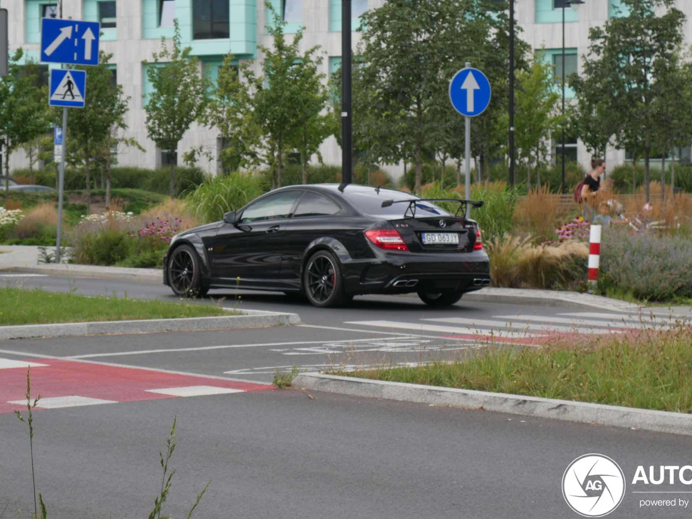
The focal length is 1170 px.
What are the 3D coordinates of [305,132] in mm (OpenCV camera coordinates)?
(-1440, -4494, 41580)

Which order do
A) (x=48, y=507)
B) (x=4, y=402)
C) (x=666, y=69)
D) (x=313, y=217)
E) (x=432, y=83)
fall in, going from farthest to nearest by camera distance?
1. (x=666, y=69)
2. (x=432, y=83)
3. (x=313, y=217)
4. (x=4, y=402)
5. (x=48, y=507)

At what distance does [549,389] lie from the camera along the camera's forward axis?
22.7 ft

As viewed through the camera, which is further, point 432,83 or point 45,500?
point 432,83

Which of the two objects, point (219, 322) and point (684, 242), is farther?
point (684, 242)

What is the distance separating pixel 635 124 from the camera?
41.3 m

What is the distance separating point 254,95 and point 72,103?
2129 cm

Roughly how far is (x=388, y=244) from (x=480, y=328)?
194 cm

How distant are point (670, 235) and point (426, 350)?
860 cm

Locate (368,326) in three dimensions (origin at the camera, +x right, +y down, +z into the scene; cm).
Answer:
(24, 69, 1216)

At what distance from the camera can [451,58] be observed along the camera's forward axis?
31.5m

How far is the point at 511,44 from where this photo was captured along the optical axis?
1375 inches

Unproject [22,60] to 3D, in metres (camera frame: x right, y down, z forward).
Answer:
(-17.71, -10.89, 63.93)

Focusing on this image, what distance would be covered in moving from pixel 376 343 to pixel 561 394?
12.1 feet

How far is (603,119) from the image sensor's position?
41952 mm

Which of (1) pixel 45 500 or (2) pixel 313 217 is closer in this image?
(1) pixel 45 500

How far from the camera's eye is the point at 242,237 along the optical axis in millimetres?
15048

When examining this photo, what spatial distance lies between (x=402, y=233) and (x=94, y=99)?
29.5 metres

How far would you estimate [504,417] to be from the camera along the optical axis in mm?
6730

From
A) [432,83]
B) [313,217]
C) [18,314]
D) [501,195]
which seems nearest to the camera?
[18,314]

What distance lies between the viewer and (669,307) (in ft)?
34.7

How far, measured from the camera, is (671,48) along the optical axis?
40.7 metres

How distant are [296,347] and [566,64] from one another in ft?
167
